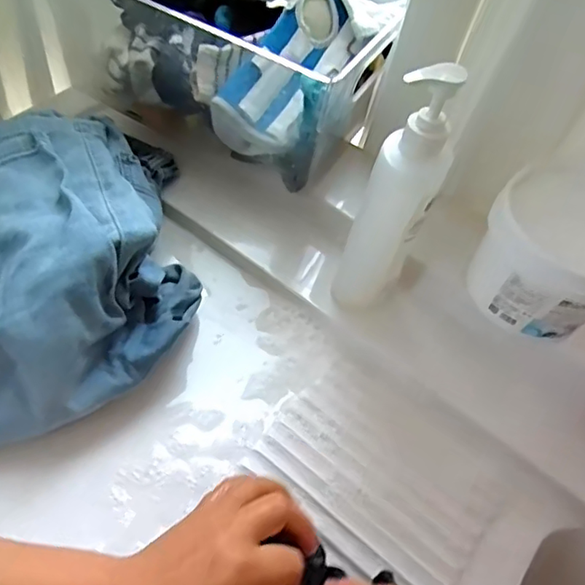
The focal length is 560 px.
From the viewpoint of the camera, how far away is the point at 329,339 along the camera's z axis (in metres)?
0.547

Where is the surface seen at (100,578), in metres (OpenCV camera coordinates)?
(-0.108, 0.162, 0.306)

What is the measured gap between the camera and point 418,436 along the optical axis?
51.0cm

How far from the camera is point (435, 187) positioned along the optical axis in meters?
0.444

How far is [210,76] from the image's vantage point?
0.557m

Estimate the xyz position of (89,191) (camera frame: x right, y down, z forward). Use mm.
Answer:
(-183, -91, 498)

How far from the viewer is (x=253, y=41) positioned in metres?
0.565

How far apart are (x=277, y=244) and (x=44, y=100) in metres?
0.344

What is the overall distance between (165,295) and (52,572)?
0.862ft

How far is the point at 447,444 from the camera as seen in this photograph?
0.511 metres

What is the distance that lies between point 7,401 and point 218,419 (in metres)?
0.168

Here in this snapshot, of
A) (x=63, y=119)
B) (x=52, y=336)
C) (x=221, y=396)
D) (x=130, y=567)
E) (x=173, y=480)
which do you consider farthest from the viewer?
(x=63, y=119)

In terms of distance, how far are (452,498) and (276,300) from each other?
0.776 ft

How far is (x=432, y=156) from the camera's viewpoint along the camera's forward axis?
16.82 inches

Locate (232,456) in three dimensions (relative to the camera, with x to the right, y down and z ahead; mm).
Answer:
(-50, 136, 460)

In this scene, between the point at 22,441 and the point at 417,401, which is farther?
the point at 417,401

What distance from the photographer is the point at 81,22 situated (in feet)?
2.110

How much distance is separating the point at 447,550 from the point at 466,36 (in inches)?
16.84

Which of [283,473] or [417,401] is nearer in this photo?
[283,473]

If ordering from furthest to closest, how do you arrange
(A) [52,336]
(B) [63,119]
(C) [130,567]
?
1. (B) [63,119]
2. (A) [52,336]
3. (C) [130,567]

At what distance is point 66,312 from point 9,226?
0.380 ft

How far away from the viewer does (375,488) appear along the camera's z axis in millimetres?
471

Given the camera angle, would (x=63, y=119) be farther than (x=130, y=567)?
Yes
